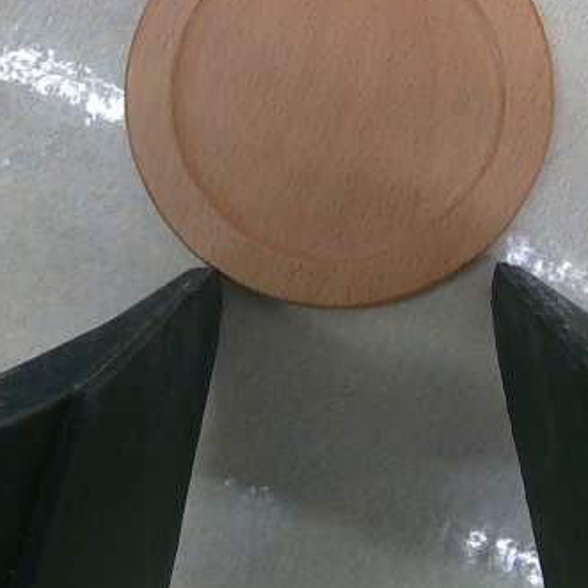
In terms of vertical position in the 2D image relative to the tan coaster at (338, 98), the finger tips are further down.
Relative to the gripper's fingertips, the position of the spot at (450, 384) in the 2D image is lower.
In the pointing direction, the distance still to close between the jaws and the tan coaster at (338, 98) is 1.1 inches.
